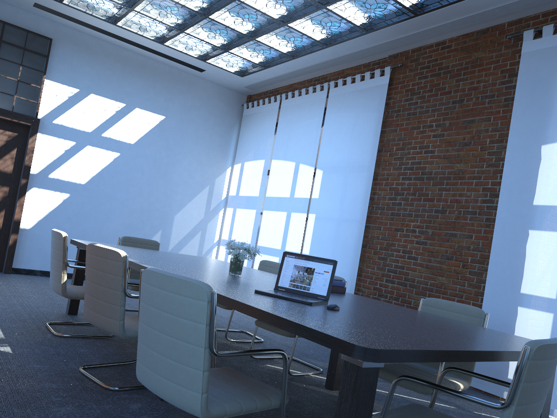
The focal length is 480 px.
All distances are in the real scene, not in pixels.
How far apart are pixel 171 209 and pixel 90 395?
6157 mm

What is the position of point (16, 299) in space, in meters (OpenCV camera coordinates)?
(-3.04, 0.82, 5.59)

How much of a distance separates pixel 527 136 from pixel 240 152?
5613 millimetres

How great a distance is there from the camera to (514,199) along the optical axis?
489cm

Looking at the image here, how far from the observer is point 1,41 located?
7.11m

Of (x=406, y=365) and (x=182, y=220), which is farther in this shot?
(x=182, y=220)

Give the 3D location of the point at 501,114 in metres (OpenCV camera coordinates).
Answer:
(2.42, -1.24, 5.24)

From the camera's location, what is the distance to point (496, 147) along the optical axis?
5225 millimetres

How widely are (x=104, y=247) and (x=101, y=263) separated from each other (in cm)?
11

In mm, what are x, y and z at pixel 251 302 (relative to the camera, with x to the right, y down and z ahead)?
(-140, 380, 2455)

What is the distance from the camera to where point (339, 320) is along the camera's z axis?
7.76 ft

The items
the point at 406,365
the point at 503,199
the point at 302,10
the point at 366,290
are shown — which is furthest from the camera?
the point at 366,290

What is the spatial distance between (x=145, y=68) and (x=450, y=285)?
20.6 ft

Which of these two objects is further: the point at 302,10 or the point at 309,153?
the point at 309,153

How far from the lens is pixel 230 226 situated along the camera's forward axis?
366 inches

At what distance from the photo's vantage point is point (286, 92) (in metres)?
8.66

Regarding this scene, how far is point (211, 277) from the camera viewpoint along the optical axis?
3.53m

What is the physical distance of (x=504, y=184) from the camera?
5.01 metres

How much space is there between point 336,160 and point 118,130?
3.84m

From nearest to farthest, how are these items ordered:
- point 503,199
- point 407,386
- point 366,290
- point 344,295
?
1. point 407,386
2. point 344,295
3. point 503,199
4. point 366,290

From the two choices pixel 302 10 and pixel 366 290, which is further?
pixel 366 290

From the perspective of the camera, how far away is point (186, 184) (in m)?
9.08

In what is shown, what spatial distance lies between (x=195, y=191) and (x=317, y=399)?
6.13 m
